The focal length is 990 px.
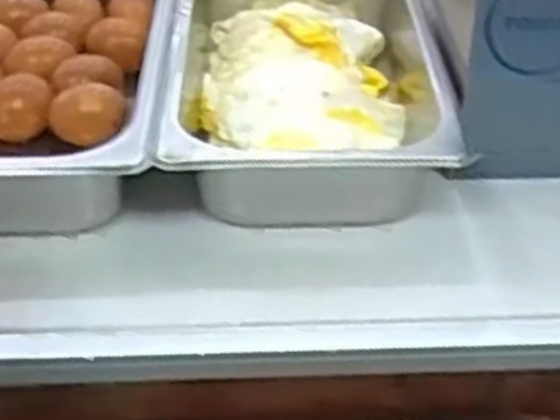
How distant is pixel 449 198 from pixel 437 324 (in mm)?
115

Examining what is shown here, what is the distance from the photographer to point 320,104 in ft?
2.11

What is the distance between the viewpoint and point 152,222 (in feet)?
1.92

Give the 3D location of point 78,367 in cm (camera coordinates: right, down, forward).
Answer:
(-10.4, 8.1, 51.8)

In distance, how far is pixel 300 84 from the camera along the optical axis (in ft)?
2.15

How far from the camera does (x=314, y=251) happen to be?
22.54 inches

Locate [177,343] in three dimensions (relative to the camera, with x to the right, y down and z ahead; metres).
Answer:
(-0.054, 0.070, 0.525)

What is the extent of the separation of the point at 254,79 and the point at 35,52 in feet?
0.51

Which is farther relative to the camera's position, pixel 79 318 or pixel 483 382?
pixel 483 382

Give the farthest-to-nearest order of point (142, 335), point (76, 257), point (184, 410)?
point (184, 410) > point (76, 257) > point (142, 335)

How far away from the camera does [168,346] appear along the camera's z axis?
524 mm

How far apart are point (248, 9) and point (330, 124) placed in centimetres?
18.5

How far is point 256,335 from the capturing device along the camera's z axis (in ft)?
1.72

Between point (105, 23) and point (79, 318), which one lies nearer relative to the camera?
point (79, 318)

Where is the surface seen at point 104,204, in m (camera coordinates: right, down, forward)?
(-0.102, -0.003, 0.577)

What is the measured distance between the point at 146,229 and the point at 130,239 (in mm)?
11

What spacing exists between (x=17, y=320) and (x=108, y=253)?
0.07m

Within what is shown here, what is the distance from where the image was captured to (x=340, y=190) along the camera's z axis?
23.11 inches

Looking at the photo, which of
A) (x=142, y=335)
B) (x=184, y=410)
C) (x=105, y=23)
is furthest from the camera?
(x=105, y=23)

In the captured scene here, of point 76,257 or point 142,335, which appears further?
point 76,257

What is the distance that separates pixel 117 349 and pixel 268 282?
9.0cm

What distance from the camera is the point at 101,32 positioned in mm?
716

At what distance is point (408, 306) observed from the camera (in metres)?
0.53
